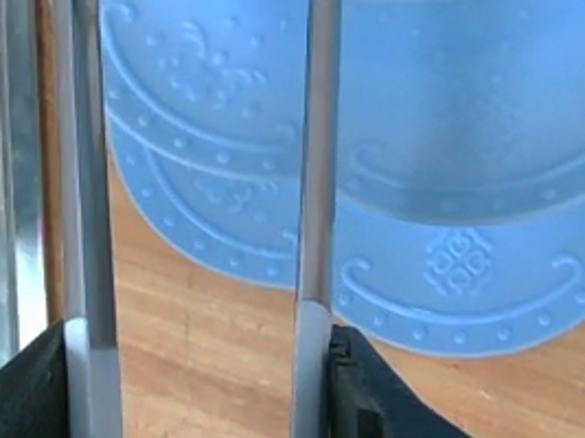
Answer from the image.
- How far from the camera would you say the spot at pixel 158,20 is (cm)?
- ~21.3 cm
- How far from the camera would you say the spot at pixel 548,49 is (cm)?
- ~19.5 cm
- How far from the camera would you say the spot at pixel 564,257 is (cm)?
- ~28.9 cm
